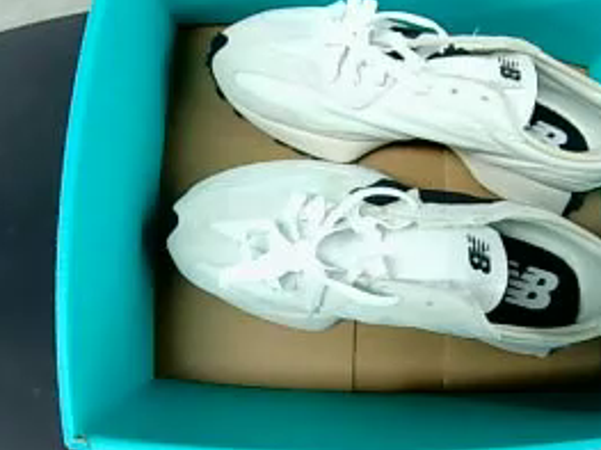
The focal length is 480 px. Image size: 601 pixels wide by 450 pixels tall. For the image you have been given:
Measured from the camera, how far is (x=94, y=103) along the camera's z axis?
22.5 centimetres

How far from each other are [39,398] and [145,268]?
152mm

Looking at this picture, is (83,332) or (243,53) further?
(243,53)

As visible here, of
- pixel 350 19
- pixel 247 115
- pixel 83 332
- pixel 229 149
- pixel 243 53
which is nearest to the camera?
pixel 83 332

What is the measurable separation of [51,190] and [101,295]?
0.17 m

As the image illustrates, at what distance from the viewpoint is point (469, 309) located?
0.24 metres

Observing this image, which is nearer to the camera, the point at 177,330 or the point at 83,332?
the point at 83,332

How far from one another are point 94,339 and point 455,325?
0.19 m

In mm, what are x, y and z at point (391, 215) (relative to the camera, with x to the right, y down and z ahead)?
(48, -5, 249)

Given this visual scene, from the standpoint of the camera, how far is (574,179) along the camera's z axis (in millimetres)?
278

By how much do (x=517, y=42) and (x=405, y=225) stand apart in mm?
137

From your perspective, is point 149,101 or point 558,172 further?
point 149,101

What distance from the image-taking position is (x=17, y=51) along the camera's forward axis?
0.37 metres

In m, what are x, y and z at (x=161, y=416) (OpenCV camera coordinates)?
(-0.076, 0.101, 0.236)

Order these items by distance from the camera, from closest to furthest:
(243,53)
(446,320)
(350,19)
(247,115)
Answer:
(446,320) < (350,19) < (243,53) < (247,115)

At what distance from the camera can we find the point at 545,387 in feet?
1.05

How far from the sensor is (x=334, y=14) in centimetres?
27.8

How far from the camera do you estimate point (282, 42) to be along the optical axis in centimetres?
29.2

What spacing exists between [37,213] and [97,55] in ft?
0.60

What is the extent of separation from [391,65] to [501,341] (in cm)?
16.9

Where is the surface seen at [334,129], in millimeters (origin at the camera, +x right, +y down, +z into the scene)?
(22, -62, 303)

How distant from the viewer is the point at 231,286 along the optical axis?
0.27 meters

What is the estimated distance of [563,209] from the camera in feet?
1.07
